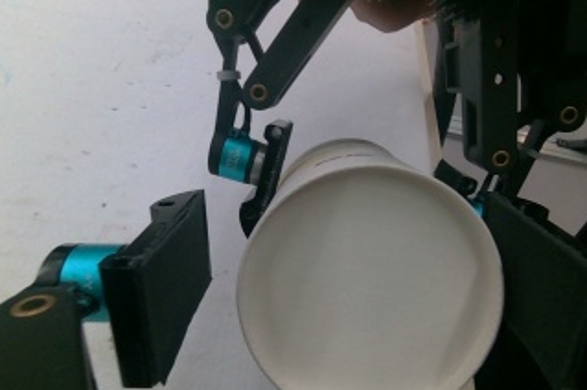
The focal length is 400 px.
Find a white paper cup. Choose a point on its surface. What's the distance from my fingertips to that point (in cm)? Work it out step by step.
Where the fingertips would meet: at (341, 237), depth ≈ 11.4 cm
White paper cup: at (370, 280), depth ≈ 8.0 cm
Ahead = object depth - fingertip depth = 8.0 - 11.4 = -3.4 cm
Right of the fingertips ≈ 0.3 cm
Down from the fingertips ≈ 0.6 cm
Total distance = √(ahead² + right² + down²) = √((-3.4)² + 0.3² + 0.6²) = 3.5 cm
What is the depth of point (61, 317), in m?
0.063
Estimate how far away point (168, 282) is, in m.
0.085
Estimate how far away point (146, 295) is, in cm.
7.5
